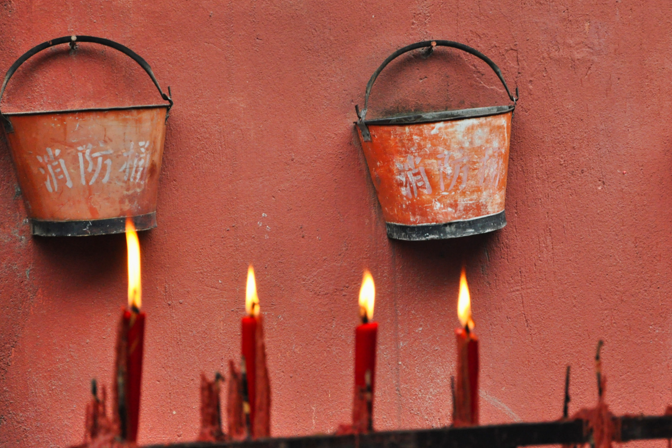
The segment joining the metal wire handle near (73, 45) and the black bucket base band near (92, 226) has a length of 35 cm.
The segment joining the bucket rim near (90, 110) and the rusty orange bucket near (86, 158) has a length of 9 cm.
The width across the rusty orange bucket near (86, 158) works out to 28 cm.
